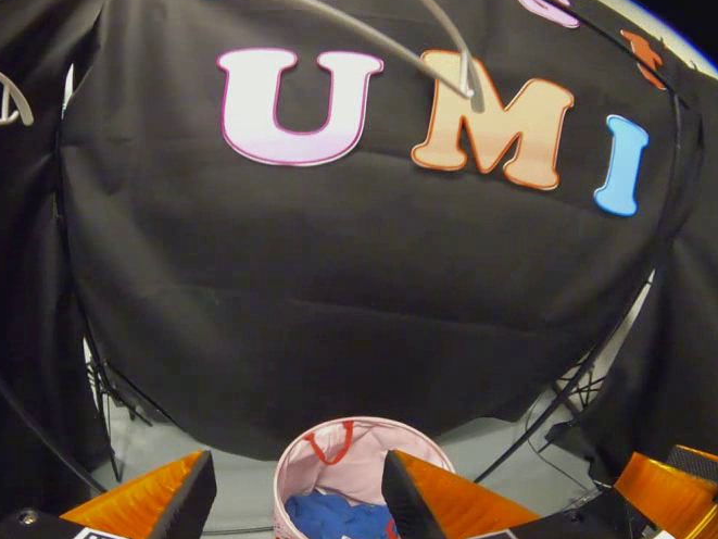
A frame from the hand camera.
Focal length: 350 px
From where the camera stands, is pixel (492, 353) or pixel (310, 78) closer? Pixel (310, 78)
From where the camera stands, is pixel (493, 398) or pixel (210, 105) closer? Pixel (210, 105)
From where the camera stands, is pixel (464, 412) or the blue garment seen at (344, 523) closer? The blue garment seen at (344, 523)
